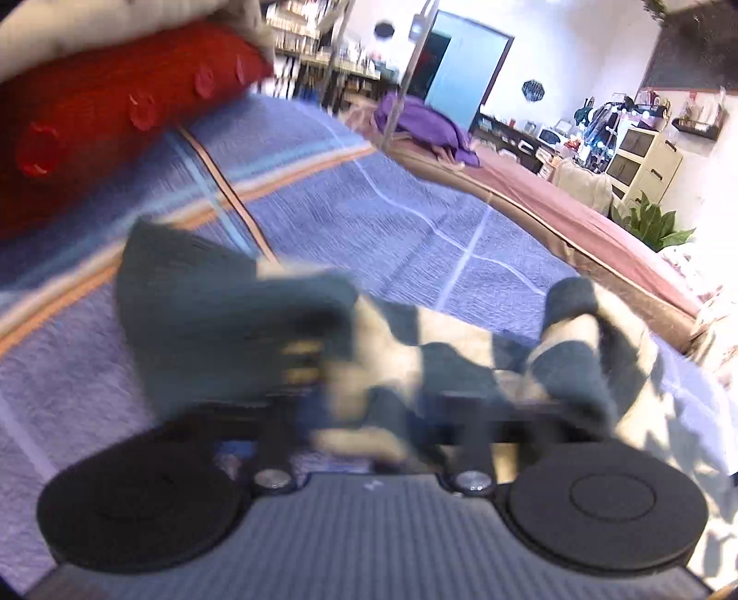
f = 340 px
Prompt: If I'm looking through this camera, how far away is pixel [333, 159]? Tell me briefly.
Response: Somewhere near 0.29 m.

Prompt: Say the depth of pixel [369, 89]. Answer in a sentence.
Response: It's about 3.08 m away.

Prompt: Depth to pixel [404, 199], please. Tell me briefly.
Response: Approximately 0.34 m.

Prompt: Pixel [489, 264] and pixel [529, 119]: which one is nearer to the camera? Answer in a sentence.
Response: That's pixel [489, 264].

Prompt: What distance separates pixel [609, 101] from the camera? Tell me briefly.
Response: 2.76 m.

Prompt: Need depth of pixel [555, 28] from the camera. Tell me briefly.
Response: Estimated at 3.04 m.

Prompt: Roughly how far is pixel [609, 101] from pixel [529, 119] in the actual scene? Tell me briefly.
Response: Estimated: 1.27 m.

